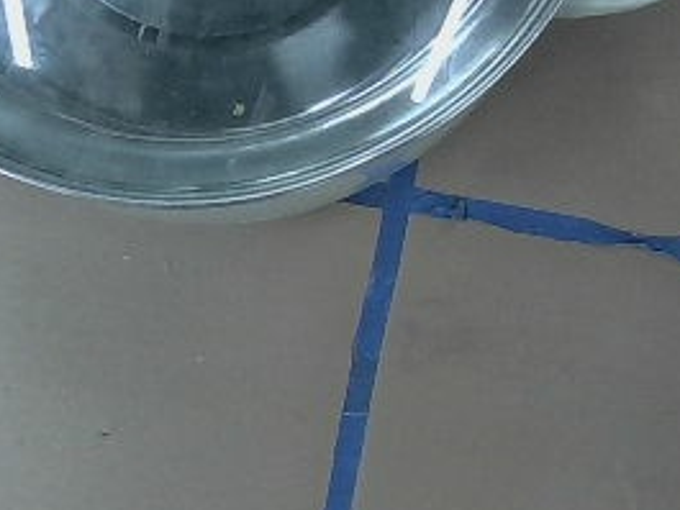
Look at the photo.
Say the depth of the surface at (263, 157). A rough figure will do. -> About 32 cm.
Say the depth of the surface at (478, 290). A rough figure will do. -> About 45 cm.
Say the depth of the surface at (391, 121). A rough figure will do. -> About 32 cm.
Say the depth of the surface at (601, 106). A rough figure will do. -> About 45 cm.
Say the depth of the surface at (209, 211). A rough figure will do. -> About 32 cm.
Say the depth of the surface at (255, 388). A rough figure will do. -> About 45 cm.
